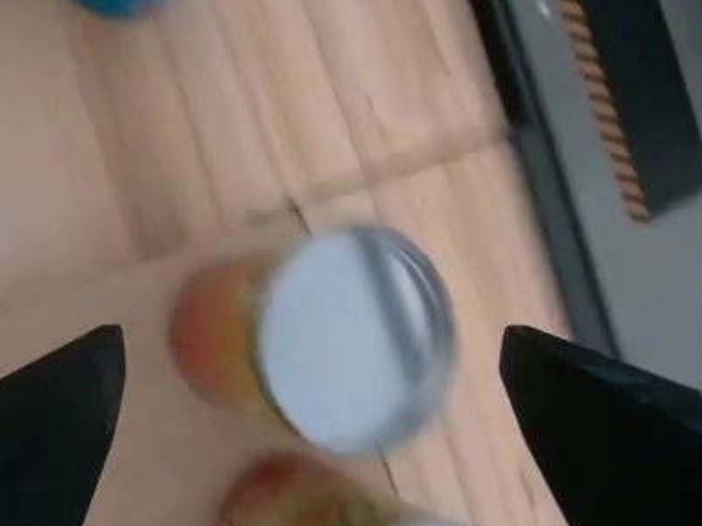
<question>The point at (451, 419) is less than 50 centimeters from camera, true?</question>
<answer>yep</answer>
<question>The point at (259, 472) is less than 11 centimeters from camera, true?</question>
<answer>nope</answer>
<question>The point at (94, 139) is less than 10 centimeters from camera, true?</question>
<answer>nope</answer>
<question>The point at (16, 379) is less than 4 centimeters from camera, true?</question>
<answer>nope</answer>
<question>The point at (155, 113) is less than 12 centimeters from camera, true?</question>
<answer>nope</answer>
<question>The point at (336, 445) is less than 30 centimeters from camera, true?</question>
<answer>yep</answer>
